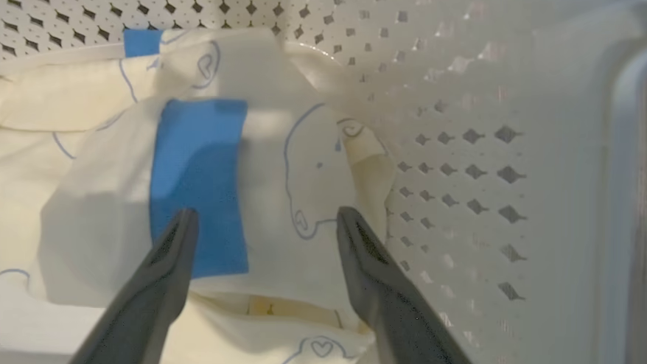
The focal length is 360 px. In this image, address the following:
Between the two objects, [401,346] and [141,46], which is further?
[141,46]

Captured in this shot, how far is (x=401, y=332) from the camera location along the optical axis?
74mm

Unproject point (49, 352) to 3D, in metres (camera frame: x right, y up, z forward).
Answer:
(-0.163, -0.103, 0.195)

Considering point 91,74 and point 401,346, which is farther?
point 91,74

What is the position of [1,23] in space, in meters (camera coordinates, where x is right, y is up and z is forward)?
(-0.141, 0.070, 0.133)

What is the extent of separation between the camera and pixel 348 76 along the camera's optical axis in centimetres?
16.1

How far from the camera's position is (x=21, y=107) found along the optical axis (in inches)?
6.18

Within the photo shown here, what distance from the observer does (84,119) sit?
0.157m

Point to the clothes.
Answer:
(95,202)

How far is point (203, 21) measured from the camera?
15.1 cm

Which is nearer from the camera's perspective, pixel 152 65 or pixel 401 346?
pixel 401 346

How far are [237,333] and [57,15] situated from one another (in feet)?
0.517

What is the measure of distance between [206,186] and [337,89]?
0.280 feet

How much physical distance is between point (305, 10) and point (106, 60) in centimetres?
9.9

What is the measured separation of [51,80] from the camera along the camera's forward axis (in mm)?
155

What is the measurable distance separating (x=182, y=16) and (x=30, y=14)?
66 millimetres

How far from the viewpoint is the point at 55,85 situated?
0.508 feet

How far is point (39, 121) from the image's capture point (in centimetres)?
15.7
